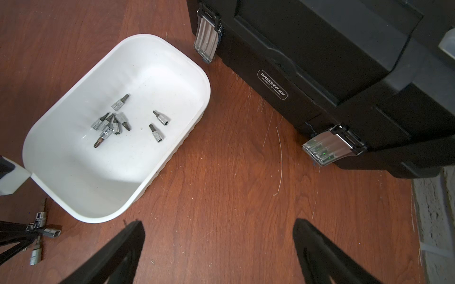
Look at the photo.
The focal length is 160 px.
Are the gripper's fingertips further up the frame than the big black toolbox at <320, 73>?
no
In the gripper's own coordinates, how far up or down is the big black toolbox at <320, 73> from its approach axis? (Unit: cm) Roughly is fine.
7 cm up
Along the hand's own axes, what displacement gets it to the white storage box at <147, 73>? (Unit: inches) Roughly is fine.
5 in left, 2 in up, 10 in forward
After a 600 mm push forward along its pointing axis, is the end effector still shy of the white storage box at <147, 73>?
no
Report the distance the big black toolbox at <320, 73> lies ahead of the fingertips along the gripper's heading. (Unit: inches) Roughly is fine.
5 in
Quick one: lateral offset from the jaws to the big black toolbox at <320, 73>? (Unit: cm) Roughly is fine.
11 cm right
